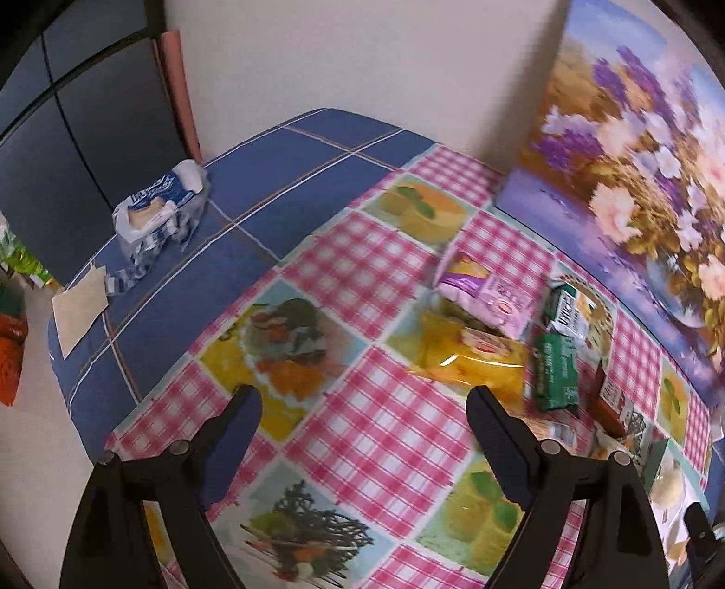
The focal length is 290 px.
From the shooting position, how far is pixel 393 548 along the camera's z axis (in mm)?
156

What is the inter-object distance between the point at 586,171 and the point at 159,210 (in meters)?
0.572

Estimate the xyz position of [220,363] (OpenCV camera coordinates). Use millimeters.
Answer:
(-134, 63, 238)

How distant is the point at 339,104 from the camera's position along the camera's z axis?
21.55 inches

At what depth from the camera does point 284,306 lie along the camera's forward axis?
0.274m

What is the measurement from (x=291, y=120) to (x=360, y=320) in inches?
19.79

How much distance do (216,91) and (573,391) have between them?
1.266 metres

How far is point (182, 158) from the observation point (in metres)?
1.039

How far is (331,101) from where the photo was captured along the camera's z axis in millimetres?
557

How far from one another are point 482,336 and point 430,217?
0.615ft

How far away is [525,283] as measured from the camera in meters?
0.300

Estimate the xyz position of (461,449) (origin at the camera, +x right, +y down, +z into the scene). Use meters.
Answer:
(0.084, 0.129, 0.204)

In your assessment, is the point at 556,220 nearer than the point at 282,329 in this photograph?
No

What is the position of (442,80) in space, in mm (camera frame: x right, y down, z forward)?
(140, -382, 386)

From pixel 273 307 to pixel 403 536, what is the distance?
0.242 meters

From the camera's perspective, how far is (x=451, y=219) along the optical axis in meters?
0.350

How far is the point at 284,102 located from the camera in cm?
63.6

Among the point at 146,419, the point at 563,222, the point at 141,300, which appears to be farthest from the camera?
the point at 563,222

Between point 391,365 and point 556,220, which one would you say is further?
point 556,220

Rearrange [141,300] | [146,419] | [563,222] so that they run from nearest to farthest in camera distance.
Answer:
[146,419] → [141,300] → [563,222]

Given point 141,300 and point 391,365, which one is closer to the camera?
point 391,365

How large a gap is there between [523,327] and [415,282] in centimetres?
12.2

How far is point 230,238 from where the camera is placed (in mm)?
325
